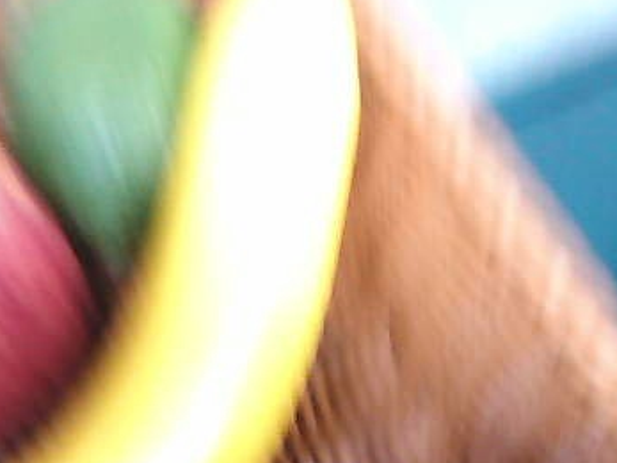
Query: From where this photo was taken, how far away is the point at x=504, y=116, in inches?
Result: 10.8 inches.
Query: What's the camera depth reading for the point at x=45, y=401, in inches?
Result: 8.2 inches.
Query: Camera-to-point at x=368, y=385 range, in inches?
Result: 8.8 inches.
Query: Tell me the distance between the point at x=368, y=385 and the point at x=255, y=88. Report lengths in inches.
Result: 3.4 inches.
